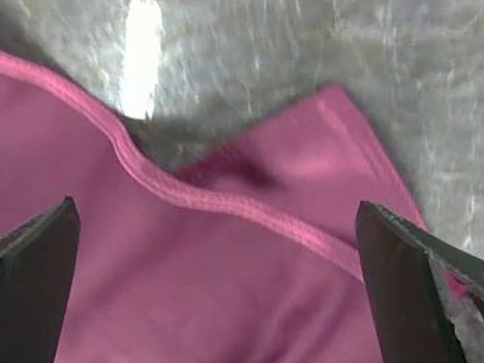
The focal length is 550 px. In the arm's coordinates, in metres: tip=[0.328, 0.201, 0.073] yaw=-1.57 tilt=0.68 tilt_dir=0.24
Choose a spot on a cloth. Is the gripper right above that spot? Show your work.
Cloth: at (218, 346)
Going straight down, the gripper lands at: (246, 163)
Error right in the image ≈ -0.009 m
Error up in the image ≈ -0.069 m
Image right, in the arm's axes = (cos(yaw), sin(yaw)) = (cos(-1.57), sin(-1.57)) = (0.001, -1.000)
Image up, in the arm's axes = (-sin(yaw), cos(yaw)) = (1.000, 0.001)
Move = error right × image right + error up × image up = -0.009 × (0.001, -1.000) + (-0.069) × (1.000, 0.001) = (-0.069, 0.009) m
Goal = tip + move = (0.328, 0.201) + (-0.069, 0.009) = (0.259, 0.210) m
Distance to move = √((-0.069)² + 0.009²) = 0.070 m
Lined up (within 0.02 m)? 0.070 ≥ 0.02, so no
